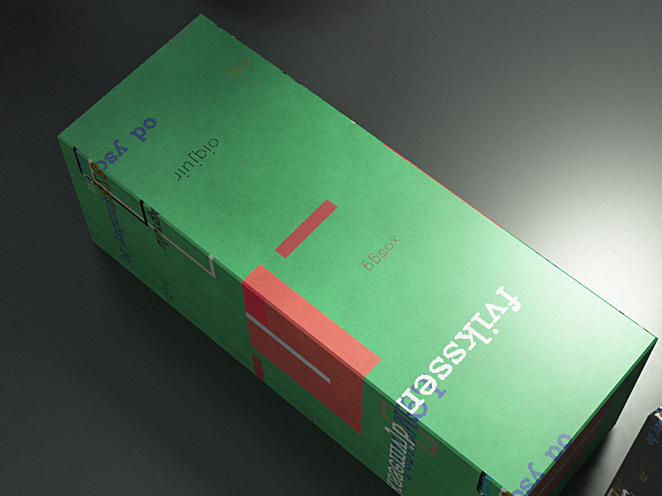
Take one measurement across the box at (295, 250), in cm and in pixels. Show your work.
True size ≈ 20.5 cm
Opposite edges: (92, 106), (587, 457)
Size in the image = sqrt((587 - 92)^2 + (457 - 106)^2) = 607 px
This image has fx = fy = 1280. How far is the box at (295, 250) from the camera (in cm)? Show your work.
Distance = focal length * true size / size in the image = 1280 * 20.5 / 607 = 43.2 cm
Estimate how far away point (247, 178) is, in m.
0.42
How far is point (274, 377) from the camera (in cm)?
45.1
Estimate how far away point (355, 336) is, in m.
0.39
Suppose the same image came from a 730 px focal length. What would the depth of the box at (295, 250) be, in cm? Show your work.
Distance = focal length * true size / size in the image = 730 * 20.5 / 607 = 24.7 cm
